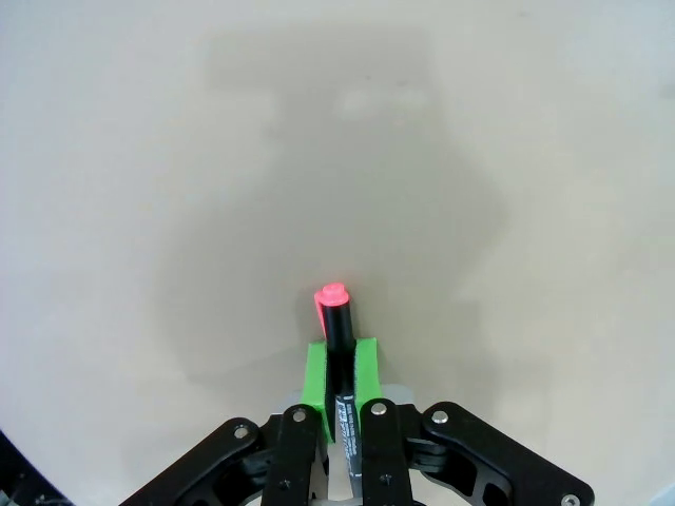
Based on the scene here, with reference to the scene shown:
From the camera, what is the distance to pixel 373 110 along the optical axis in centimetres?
12.4

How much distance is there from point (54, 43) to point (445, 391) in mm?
238

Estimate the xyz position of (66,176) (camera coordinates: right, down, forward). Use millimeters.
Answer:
(-117, -37, 132)

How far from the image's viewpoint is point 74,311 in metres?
0.155

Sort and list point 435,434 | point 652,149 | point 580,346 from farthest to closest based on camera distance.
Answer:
1. point 580,346
2. point 652,149
3. point 435,434

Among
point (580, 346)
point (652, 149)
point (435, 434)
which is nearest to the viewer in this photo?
point (435, 434)

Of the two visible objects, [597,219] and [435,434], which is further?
[597,219]

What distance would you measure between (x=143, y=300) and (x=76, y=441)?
141 millimetres

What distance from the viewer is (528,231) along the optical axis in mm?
139

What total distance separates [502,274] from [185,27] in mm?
156

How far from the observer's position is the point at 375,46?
0.381ft

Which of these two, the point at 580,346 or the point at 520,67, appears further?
the point at 580,346

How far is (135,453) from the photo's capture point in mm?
190

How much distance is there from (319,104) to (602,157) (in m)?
0.115

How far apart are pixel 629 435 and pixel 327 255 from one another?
0.243 metres

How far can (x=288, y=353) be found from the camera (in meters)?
0.160

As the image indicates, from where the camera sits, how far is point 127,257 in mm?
145

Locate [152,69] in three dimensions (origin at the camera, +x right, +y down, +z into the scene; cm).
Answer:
(-7.0, -7.2, 11.8)

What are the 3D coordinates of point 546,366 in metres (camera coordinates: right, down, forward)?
(0.101, 0.051, 0.164)

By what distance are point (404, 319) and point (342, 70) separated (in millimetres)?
99

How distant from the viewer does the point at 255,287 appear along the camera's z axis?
149 millimetres

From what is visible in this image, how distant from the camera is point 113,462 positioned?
0.196 metres
